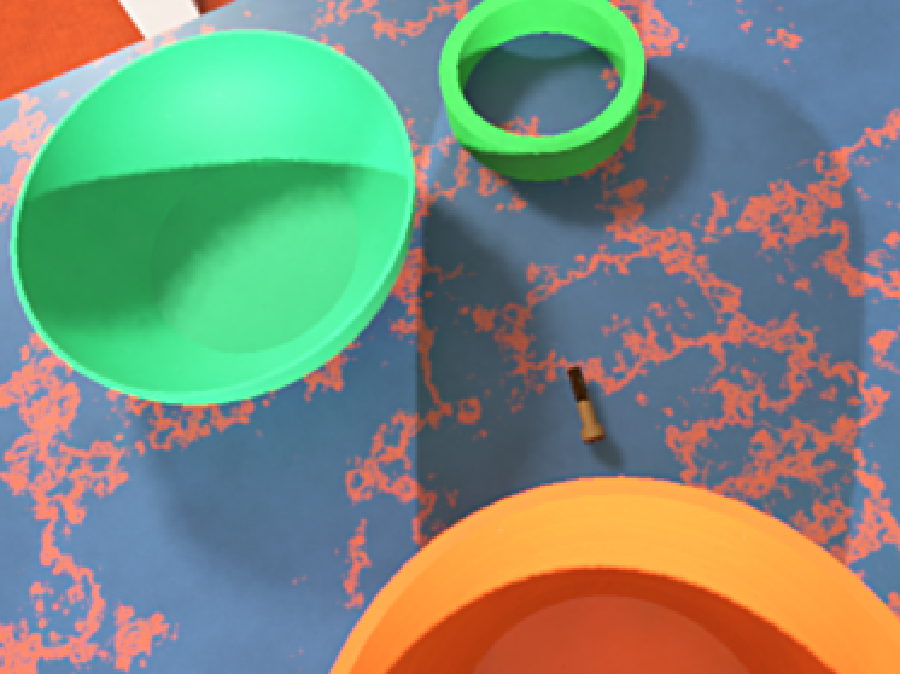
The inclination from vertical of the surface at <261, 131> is 50°.
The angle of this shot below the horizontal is 69°.
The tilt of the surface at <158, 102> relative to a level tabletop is 66°.
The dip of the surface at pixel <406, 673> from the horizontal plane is 74°.
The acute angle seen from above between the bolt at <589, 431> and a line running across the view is 77°.
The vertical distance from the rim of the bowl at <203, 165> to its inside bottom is 51 millimeters.
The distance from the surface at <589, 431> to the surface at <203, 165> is 217 millimeters.
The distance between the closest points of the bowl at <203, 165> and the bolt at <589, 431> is 77 millimeters.
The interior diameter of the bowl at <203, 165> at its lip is 159 millimeters.
